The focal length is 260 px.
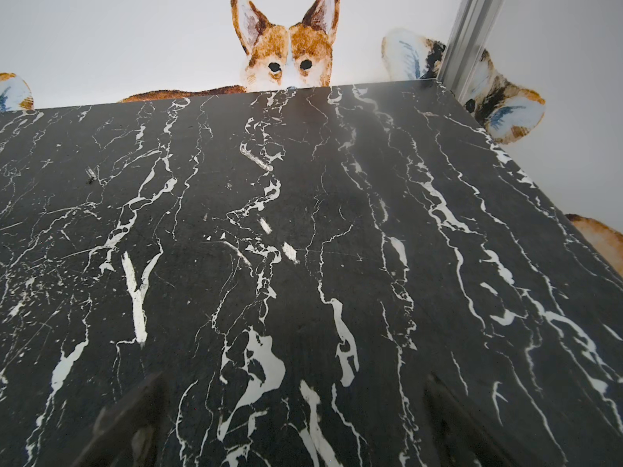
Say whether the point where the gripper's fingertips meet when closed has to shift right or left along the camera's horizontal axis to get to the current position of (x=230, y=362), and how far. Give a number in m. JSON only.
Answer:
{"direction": "left", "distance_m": 0.045}

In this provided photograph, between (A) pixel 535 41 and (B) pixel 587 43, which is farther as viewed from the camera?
(A) pixel 535 41

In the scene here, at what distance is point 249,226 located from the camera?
22.3 centimetres

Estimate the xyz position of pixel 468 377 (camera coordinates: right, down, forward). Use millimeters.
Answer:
(90, 78, 157)

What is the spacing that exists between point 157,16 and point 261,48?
0.454ft

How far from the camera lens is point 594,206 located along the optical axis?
0.267 metres

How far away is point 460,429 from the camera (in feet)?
0.258

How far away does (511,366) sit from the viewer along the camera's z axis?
0.161m

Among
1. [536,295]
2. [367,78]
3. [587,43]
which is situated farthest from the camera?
[367,78]

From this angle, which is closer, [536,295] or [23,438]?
[23,438]

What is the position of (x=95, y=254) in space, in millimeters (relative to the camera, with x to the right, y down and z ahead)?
(-178, 16, 203)

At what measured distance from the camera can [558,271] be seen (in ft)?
0.662

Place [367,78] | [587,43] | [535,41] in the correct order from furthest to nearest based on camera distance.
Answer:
[367,78]
[535,41]
[587,43]

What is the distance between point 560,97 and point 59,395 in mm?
486

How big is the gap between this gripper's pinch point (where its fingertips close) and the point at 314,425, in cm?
6.4

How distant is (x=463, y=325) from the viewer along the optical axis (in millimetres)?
175

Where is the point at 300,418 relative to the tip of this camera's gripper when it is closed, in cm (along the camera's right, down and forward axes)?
(-0.1, 4.3, 4.7)

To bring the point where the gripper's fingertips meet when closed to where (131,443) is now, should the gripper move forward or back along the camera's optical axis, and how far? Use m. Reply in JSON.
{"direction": "back", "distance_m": 0.029}

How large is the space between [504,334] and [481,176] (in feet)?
0.495

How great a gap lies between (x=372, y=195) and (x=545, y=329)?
0.486 feet

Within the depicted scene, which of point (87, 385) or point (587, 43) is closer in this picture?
point (87, 385)

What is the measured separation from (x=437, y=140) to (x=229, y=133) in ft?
0.786

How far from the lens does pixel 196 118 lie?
1.088 ft

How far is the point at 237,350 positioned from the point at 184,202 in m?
0.143

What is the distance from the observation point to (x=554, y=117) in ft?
0.980

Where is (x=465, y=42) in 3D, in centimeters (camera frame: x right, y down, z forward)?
(21.4, -25.0, 38.6)

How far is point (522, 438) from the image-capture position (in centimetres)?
14.1
